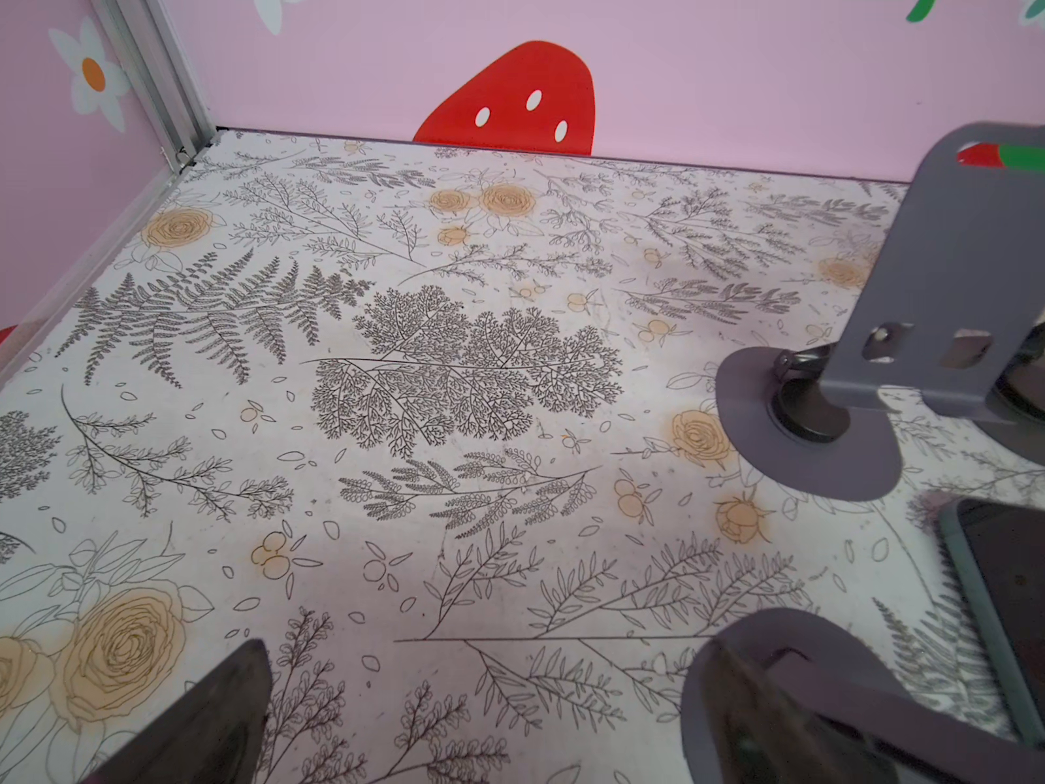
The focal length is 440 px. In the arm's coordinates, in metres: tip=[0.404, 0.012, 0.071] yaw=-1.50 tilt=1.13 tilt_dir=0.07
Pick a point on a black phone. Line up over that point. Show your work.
Black phone: at (1001, 540)
Going straight down, the gripper lands at: (485, 706)
Gap right in the image: about 0.204 m
Gap up in the image: about 0.051 m
Image right, in the arm's axes = (cos(yaw), sin(yaw)) = (cos(-1.50), sin(-1.50)) = (0.071, -0.997)
Image up, in the arm's axes = (-sin(yaw), cos(yaw)) = (0.997, 0.071)
Move = gap right * image right + gap up * image up = 0.204 * (0.071, -0.997) + 0.051 * (0.997, 0.071) = (0.065, -0.200) m
Goal = tip + move = (0.404, 0.012) + (0.065, -0.200) = (0.469, -0.188) m
Length of the move = sqrt(0.065^2 + (-0.200)^2) = 0.210 m
Lined up before the move (within 0.02 m)? 0.210 >= 0.02, so no
